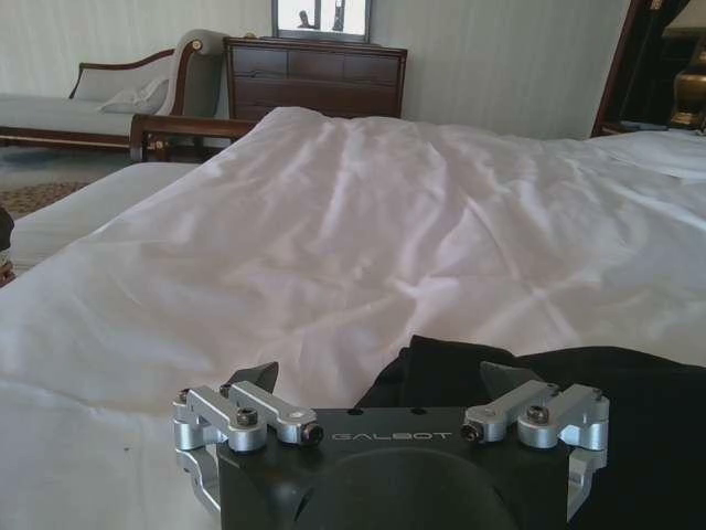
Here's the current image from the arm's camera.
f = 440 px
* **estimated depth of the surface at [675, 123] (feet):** 7.0
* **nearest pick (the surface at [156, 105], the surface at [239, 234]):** surface at [239, 234]
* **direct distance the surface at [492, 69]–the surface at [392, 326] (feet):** 11.0
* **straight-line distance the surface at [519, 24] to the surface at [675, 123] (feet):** 4.7
